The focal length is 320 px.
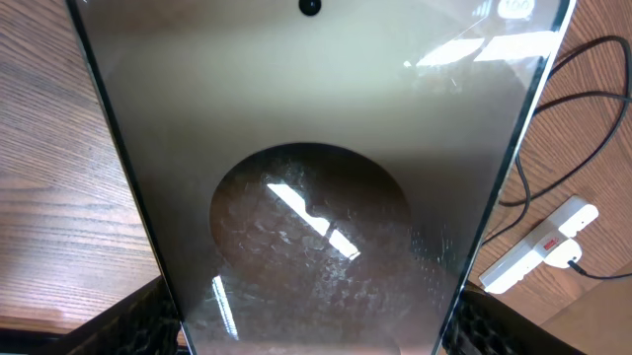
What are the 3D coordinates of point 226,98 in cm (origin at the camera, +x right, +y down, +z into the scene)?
(-1.6, -1.4, 5.7)

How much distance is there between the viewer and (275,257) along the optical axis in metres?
0.076

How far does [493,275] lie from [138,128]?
0.617 m

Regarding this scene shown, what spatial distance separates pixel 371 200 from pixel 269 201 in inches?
0.85

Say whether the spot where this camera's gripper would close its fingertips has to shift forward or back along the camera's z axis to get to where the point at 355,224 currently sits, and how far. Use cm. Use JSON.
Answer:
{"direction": "back", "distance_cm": 2.5}

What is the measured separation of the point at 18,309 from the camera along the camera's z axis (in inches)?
13.16

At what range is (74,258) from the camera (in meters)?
0.317

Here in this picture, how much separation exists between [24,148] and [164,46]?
0.278 meters

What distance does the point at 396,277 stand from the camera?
78 millimetres

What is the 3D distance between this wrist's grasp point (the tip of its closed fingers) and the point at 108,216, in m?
0.282

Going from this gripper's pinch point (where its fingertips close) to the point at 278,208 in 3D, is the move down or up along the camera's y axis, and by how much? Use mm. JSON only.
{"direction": "up", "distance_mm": 27}

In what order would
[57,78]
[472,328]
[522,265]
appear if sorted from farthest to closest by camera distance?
[522,265] → [57,78] → [472,328]

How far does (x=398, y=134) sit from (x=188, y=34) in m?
0.040

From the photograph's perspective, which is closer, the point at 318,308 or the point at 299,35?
the point at 299,35

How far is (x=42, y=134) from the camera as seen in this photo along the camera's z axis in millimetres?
244

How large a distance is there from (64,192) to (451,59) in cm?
32.8

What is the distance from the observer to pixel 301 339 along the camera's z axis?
93 millimetres

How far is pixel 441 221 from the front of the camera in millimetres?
69

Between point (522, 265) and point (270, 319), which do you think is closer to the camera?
point (270, 319)

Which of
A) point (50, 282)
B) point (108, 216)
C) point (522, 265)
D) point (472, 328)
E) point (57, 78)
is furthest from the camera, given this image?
point (522, 265)

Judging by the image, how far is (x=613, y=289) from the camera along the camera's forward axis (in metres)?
0.742

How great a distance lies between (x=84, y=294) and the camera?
34.6cm

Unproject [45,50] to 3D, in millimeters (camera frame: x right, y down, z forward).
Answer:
(-183, -86, 215)

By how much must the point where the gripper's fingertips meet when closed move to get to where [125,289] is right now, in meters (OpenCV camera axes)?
(-0.214, 0.092, 0.263)

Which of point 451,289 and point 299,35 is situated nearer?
point 299,35

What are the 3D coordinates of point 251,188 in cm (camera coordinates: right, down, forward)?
(-1.4, 0.2, 6.7)
